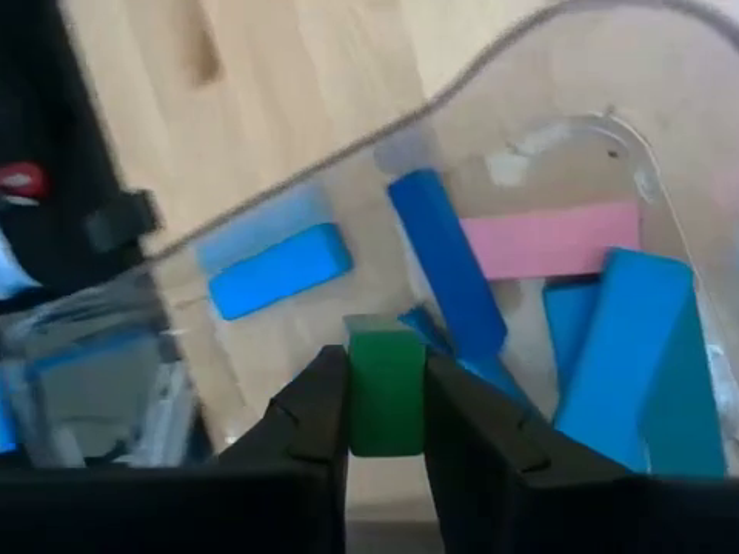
**Is point <260, 142> or point <545, 428> the nearer one?**
Point <545, 428>.

**Tell me how far into the scene point <148, 140> sits, measured from the camera.**
0.27 m.

**What is the true 3D distance from point <545, 428> to point <608, 66>?**
0.16 m.

**What's the additional depth of point <547, 153> compared with point <411, 388>?**
0.10 m.

**What's the camera depth reading for point <308, 136>?**
0.23 m.

**How far does the camera sit from point <608, 66>?**
0.18 m.

